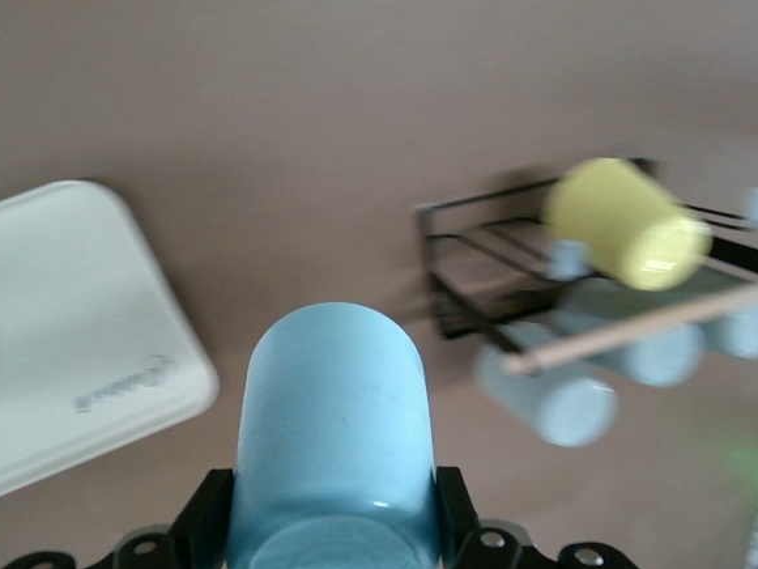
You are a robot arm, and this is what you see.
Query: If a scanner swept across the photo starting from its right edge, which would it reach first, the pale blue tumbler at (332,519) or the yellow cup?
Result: the yellow cup
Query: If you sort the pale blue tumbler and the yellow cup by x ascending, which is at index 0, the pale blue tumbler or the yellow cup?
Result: the pale blue tumbler
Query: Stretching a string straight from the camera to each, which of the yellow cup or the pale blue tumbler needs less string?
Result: the pale blue tumbler
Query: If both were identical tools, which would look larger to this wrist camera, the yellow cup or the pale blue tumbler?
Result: the pale blue tumbler
